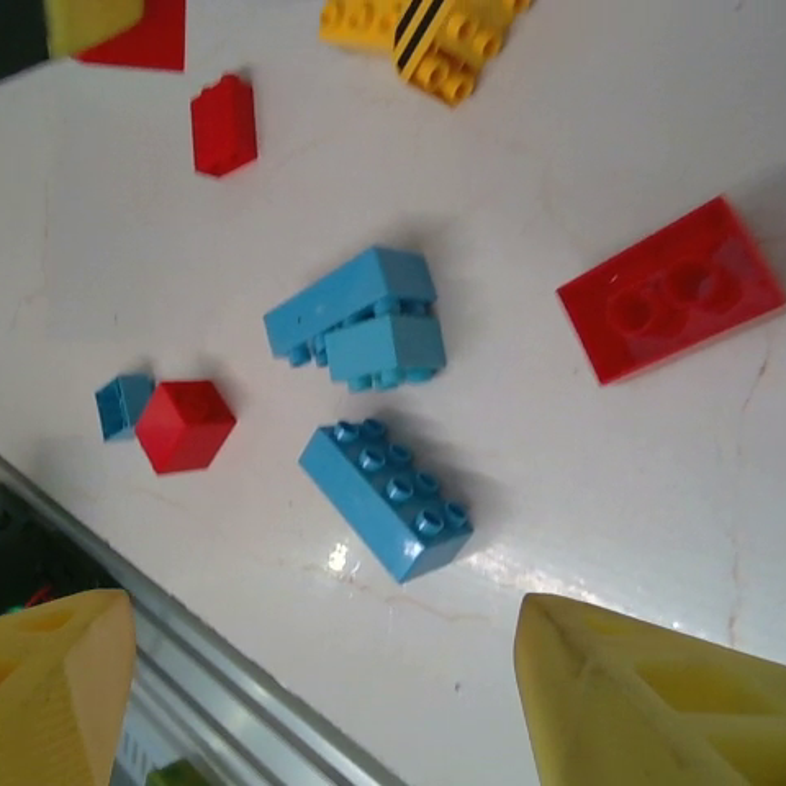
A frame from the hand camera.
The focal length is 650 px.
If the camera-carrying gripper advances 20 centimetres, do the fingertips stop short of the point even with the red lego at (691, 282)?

no

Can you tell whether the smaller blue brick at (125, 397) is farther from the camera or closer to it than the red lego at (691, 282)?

farther

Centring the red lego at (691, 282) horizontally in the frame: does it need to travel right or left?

left

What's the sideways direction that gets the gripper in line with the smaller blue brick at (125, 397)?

left

